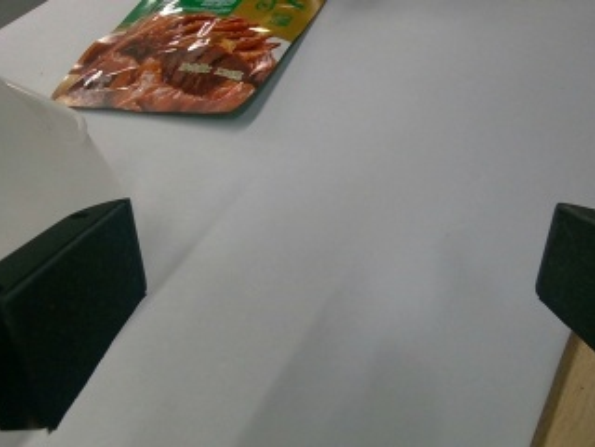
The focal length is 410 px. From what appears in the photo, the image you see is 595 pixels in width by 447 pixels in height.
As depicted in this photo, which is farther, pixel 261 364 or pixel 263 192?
pixel 263 192

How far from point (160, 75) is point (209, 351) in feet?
0.61

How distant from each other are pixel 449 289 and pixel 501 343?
25 millimetres

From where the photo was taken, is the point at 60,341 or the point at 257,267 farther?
the point at 257,267

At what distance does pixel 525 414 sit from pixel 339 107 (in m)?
0.16

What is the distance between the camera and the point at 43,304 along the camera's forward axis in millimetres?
64

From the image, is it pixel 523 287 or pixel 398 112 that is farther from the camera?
pixel 398 112

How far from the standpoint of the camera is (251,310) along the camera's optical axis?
158 millimetres

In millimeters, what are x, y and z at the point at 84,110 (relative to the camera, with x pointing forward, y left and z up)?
(270, 140, 74)

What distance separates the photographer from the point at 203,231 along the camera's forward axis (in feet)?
0.61

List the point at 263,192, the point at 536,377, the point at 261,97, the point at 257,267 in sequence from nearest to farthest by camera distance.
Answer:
the point at 536,377 → the point at 257,267 → the point at 263,192 → the point at 261,97

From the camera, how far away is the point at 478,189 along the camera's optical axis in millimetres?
168

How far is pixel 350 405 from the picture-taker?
12.9 cm

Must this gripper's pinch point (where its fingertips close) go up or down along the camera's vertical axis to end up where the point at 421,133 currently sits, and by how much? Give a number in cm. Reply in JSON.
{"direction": "up", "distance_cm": 4.6}

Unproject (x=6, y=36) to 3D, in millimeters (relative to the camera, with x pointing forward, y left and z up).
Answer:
(379, 267, 172)

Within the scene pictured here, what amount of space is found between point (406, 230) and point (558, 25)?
0.16m

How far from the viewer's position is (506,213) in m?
0.16

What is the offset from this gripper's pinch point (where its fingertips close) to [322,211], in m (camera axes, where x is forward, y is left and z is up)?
(0.068, 0.003, 0.007)

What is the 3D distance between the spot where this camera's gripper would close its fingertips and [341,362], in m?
0.05

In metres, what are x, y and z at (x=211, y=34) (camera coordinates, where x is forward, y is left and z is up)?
(0.271, 0.057, 0.126)

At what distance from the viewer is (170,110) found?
0.24 metres

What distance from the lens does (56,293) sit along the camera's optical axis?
6.7cm

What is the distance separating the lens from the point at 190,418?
13.8cm

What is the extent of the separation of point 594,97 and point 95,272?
0.22 meters

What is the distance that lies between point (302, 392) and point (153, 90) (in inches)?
8.05

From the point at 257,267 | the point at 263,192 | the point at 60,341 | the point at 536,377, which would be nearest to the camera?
the point at 60,341

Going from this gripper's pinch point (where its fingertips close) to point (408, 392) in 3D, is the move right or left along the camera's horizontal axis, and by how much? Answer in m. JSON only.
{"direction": "right", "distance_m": 0.021}
